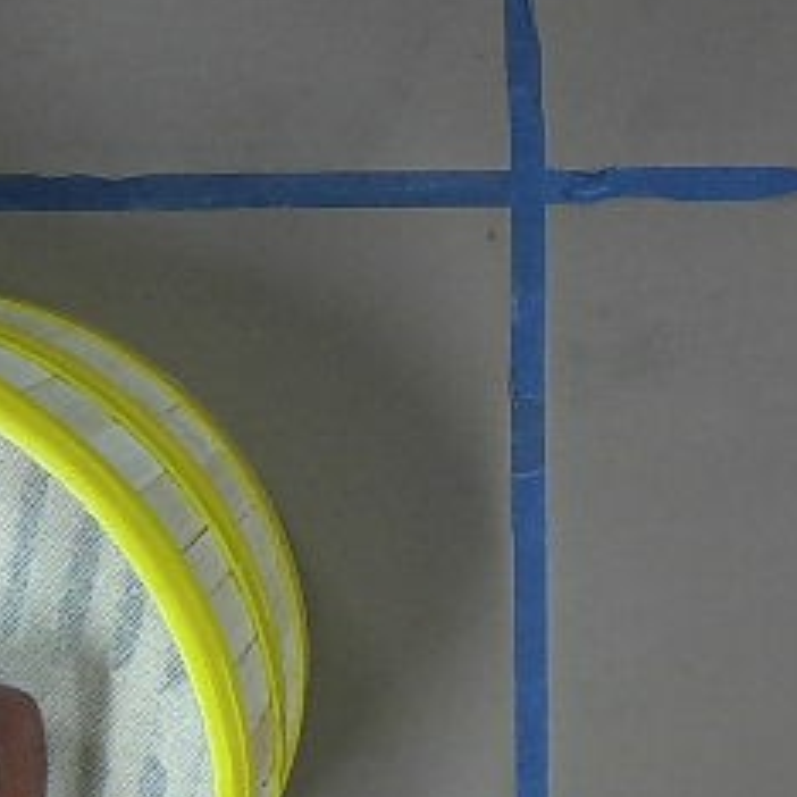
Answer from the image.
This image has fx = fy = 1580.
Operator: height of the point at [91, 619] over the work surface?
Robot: 8.6cm
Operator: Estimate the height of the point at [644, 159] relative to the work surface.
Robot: 0.0cm
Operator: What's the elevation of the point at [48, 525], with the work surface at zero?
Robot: 8.6cm
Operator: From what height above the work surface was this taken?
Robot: 46.9cm
